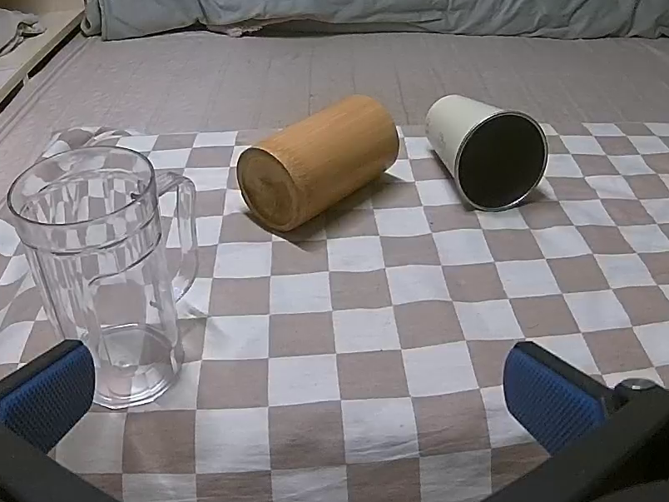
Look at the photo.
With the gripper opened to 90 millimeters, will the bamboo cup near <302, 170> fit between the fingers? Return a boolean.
True
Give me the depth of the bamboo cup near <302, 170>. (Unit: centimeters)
44.3 centimeters.
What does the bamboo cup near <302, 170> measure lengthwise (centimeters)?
13.5 centimeters.
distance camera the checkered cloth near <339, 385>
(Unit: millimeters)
346 millimeters.
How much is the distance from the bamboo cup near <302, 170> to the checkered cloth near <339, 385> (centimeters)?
16.1 centimeters.
